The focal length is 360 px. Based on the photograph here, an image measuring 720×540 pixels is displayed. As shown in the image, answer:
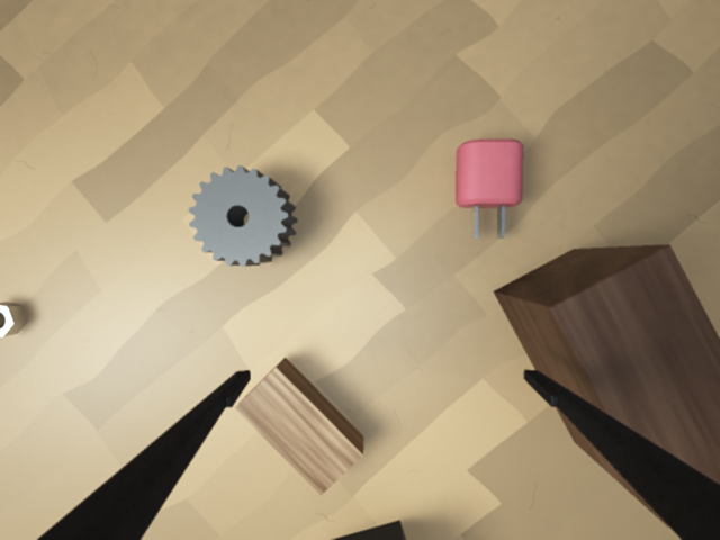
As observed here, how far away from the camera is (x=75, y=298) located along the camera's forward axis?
19.5 cm

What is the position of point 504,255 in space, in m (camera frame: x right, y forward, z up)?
(0.075, 0.187, 0.007)

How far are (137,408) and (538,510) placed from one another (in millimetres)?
220

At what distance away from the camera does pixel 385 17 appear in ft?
0.606

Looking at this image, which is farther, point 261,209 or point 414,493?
point 414,493

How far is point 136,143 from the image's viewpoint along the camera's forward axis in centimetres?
19.1

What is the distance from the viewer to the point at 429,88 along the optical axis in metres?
0.185

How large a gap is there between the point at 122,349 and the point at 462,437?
0.188 metres

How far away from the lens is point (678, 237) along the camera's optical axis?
0.184 m

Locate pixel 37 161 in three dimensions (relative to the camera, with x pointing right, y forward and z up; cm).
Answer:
(-17.2, 19.3, 5.8)

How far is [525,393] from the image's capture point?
0.621 feet

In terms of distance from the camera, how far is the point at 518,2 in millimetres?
183

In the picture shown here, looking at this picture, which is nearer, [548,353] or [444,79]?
[548,353]

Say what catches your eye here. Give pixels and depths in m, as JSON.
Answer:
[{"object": "nut", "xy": [12, 318], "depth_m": 0.188}, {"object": "block", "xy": [626, 347], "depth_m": 0.127}, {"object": "gear", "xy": [230, 214], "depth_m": 0.171}, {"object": "plug", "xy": [489, 178], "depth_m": 0.166}]

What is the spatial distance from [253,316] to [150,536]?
0.440 ft

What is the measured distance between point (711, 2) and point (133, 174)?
0.306 meters

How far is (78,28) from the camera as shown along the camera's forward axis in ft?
0.623
